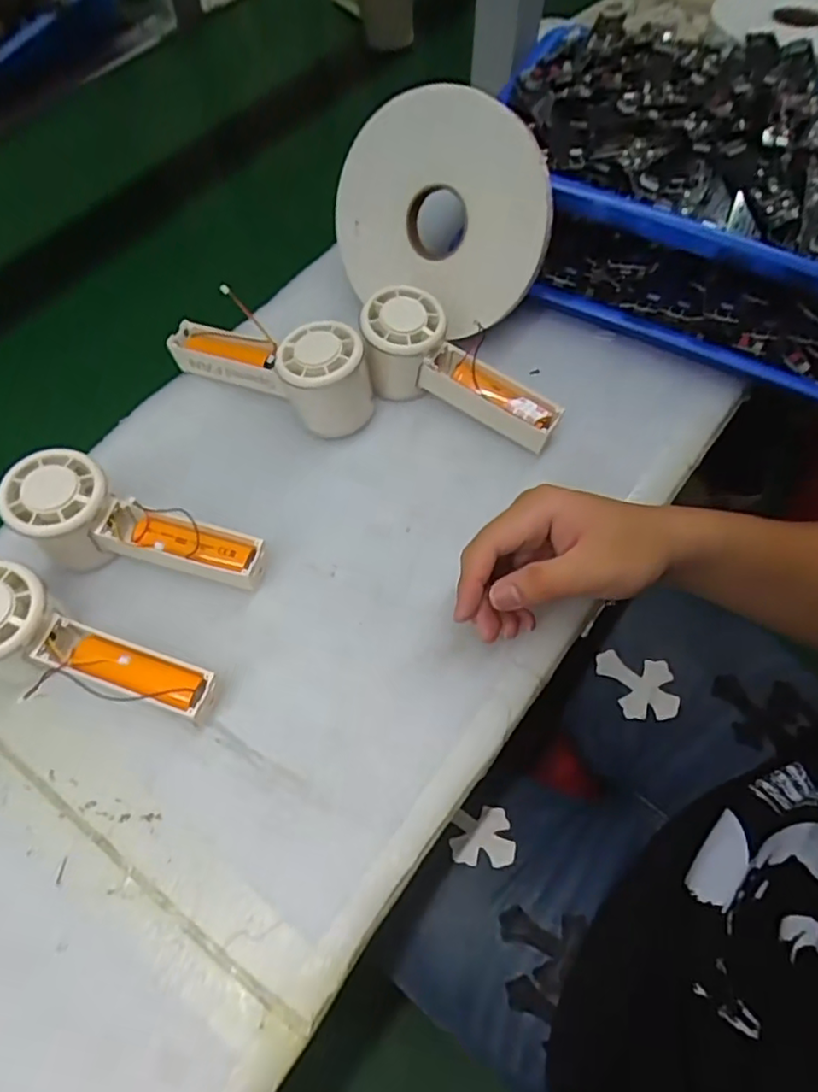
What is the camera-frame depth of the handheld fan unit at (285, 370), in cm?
44.0
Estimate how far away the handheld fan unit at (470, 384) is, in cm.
44.1
